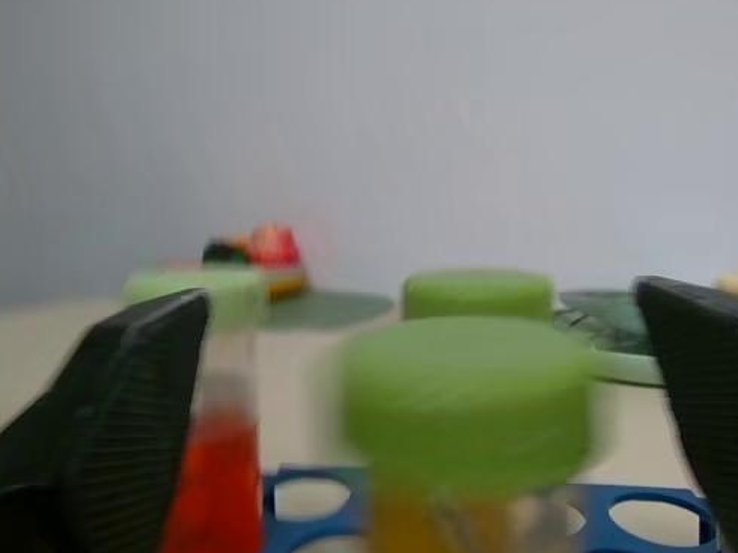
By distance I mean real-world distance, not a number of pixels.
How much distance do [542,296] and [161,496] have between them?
84 mm

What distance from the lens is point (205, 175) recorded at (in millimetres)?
845

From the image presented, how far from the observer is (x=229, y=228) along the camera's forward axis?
2.763 feet

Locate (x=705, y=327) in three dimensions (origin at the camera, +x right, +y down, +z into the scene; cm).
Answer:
(4.4, 0.7, 7.7)

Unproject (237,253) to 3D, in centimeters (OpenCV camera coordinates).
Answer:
(-17.0, -2.9, 76.9)

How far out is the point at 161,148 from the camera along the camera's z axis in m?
0.868

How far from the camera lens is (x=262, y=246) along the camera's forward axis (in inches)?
30.95

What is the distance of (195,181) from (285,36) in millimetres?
239

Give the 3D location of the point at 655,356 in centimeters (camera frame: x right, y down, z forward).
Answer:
(4.4, 1.2, 9.0)

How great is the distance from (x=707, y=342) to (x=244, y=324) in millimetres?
97

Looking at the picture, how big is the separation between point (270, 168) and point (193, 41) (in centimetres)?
21.7

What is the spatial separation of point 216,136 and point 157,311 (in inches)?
31.42

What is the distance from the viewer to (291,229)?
2.646ft

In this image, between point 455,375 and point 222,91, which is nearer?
point 455,375

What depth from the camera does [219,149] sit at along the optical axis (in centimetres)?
83.2

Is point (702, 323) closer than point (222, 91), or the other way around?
point (702, 323)

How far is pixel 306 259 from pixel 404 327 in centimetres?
70.5

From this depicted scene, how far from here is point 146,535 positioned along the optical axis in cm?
7.1

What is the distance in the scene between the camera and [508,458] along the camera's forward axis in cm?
7.6

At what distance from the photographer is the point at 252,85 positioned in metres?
0.802

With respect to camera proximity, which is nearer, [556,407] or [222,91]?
[556,407]
